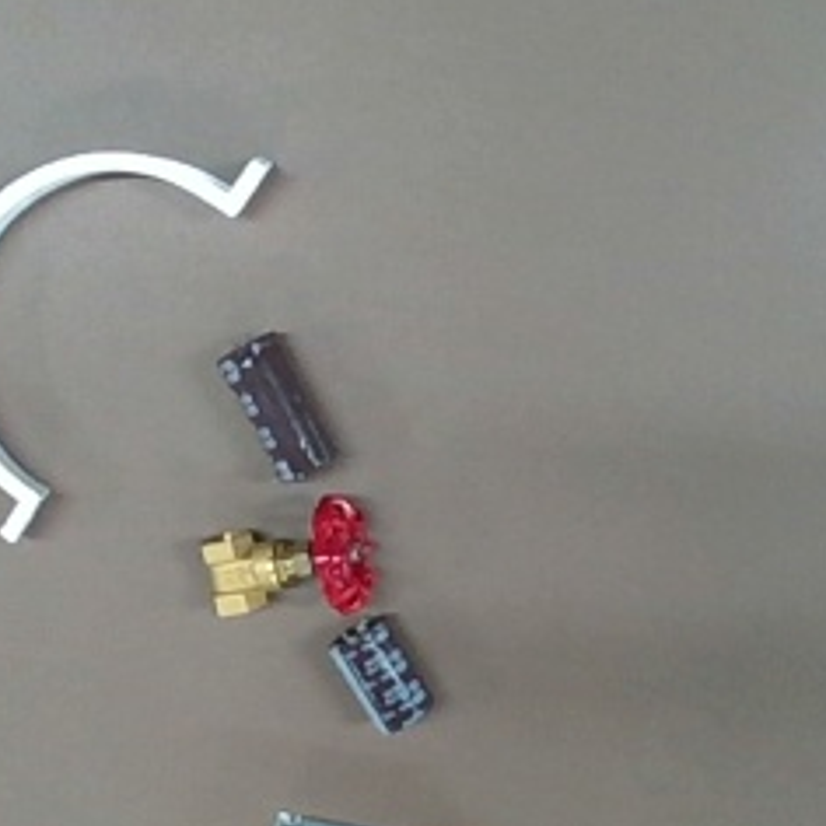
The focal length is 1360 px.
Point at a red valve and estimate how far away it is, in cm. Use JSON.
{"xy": [337, 523], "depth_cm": 57.9}
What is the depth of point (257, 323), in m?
0.603
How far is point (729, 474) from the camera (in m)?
0.608
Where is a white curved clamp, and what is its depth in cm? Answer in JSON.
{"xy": [229, 197], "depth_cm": 57.1}
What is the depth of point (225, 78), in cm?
58.4
